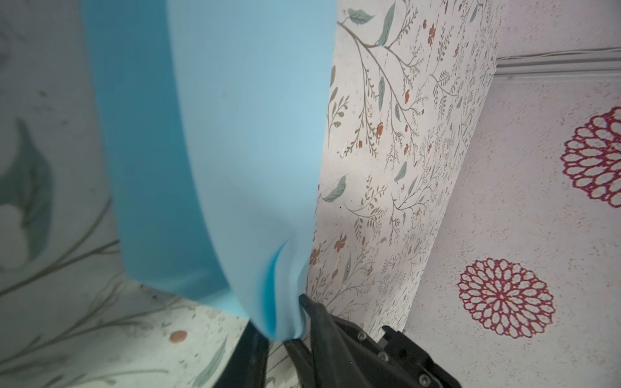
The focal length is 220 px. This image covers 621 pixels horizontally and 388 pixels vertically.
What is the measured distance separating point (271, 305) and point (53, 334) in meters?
0.071

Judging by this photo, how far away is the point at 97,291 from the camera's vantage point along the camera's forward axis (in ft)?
0.229

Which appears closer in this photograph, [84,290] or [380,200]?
[84,290]

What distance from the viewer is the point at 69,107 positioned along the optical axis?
5.5 cm

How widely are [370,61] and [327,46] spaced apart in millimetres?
49

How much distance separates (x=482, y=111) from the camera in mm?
600

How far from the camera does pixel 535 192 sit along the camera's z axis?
523 millimetres

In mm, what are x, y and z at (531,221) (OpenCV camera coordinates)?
(580, 67, 523)

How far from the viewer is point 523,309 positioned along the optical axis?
51.8cm

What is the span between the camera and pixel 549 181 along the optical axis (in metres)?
0.511

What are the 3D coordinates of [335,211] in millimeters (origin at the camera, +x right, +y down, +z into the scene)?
(32, 14, 164)

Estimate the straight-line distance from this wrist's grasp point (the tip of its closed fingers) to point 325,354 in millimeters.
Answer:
31

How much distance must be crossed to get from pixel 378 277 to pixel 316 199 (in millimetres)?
214

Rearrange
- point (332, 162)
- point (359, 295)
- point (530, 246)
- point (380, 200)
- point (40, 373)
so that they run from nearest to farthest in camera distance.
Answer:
point (40, 373), point (332, 162), point (380, 200), point (359, 295), point (530, 246)

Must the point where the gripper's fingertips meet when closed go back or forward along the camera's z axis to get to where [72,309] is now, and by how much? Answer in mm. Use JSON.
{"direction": "back", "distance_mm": 28}

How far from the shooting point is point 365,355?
118 mm

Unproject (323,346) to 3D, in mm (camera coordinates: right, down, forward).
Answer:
(10, 46, 69)

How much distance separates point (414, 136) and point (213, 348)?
10.38 inches

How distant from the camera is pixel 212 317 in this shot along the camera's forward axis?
0.107 meters

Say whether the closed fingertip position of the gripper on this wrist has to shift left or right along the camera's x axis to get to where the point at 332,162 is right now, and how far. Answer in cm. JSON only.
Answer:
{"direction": "right", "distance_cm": 2.7}

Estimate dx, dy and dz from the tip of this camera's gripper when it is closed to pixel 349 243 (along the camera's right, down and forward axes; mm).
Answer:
(53, -7, 103)

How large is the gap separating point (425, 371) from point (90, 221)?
18.5cm

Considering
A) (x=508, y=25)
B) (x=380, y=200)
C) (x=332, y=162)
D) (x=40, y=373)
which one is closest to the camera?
(x=40, y=373)

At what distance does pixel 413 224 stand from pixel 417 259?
0.543ft

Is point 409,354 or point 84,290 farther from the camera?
point 409,354

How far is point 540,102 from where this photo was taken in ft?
1.748

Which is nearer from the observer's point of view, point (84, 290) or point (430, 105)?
point (84, 290)
